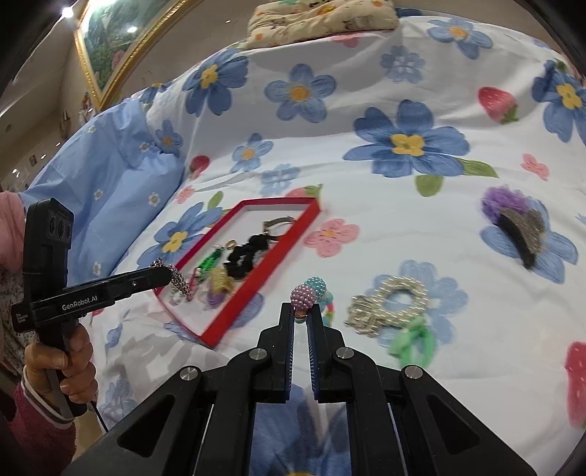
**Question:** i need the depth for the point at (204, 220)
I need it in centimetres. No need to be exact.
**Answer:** 53 centimetres

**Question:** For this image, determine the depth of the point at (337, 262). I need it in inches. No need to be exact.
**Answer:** 11 inches

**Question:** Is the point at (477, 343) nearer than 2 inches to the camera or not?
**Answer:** No

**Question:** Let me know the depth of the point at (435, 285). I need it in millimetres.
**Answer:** 207 millimetres

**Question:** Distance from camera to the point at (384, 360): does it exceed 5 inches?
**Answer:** Yes

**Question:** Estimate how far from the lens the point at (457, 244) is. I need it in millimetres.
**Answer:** 227 millimetres

